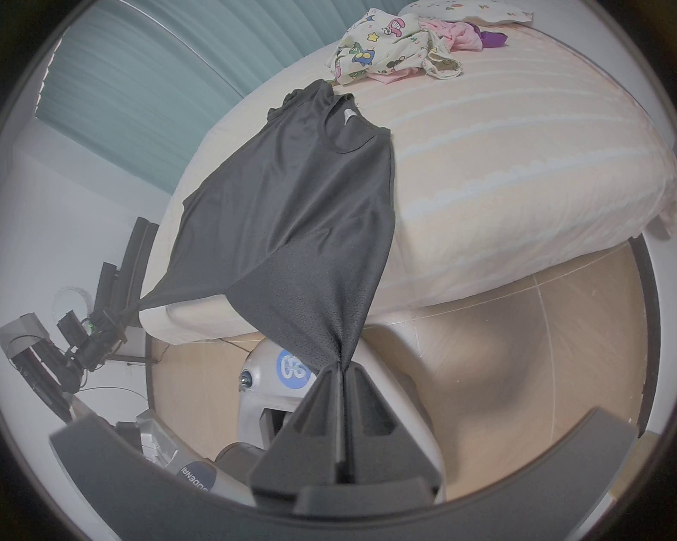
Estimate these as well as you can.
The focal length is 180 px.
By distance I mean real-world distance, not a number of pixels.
Measured point to point, the spot at pixel (x=276, y=206) and the spot at pixel (x=419, y=146) are 0.20 m apart.
Of the spot at pixel (x=487, y=225) and the spot at pixel (x=276, y=206), nearest the camera position is the spot at pixel (x=487, y=225).
From the viewpoint of this photo, the spot at pixel (x=419, y=146) is 0.18 m away.
